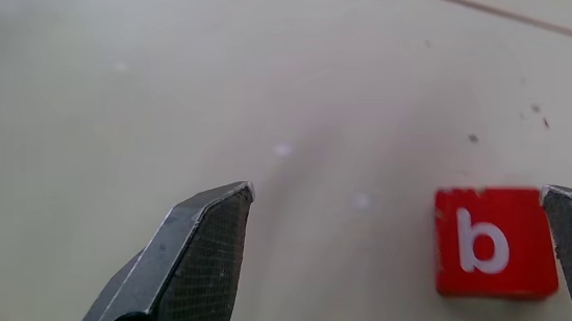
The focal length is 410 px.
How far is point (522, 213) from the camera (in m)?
0.12
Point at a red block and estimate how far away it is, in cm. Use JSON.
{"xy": [494, 236], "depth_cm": 12.0}
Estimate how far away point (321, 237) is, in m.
0.13
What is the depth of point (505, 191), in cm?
12.6
